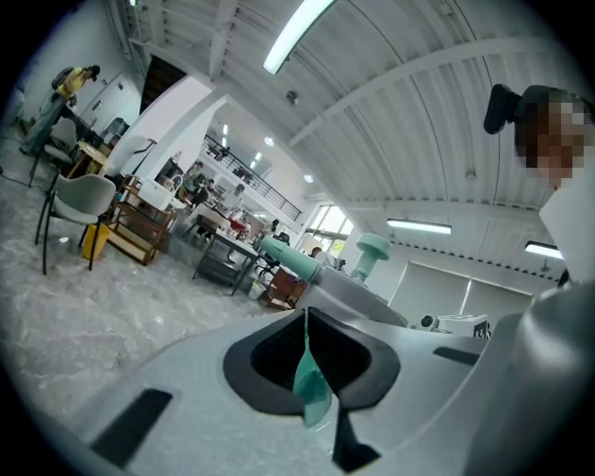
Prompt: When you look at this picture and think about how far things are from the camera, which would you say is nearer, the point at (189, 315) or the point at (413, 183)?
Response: the point at (189, 315)

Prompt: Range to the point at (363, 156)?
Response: 6.5 ft

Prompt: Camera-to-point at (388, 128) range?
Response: 4.3 ft

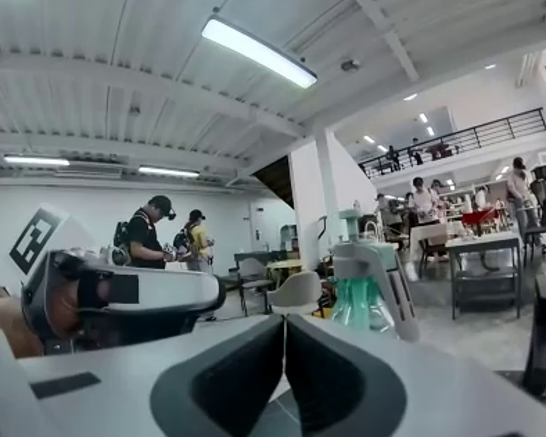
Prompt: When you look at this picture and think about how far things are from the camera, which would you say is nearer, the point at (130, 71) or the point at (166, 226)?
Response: the point at (130, 71)

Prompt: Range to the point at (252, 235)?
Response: 17.4 ft

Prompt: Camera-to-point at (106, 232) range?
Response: 12.3 ft

